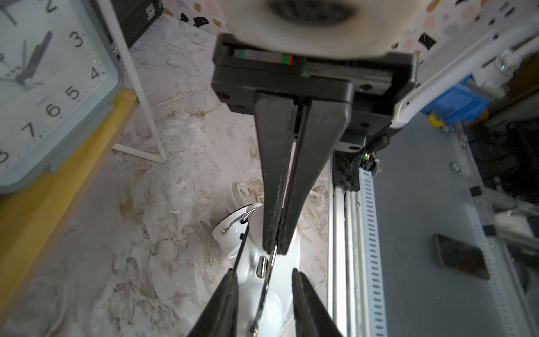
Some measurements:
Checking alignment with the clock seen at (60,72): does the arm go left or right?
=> Left.
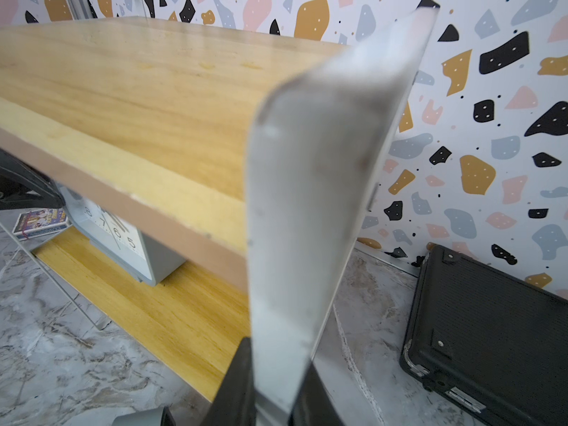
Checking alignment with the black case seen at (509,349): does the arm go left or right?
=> Right.
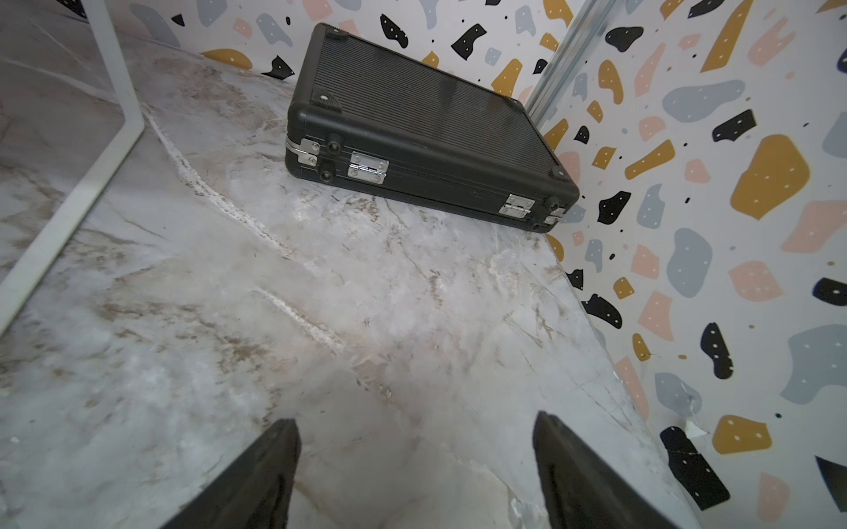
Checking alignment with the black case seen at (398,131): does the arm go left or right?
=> Left.
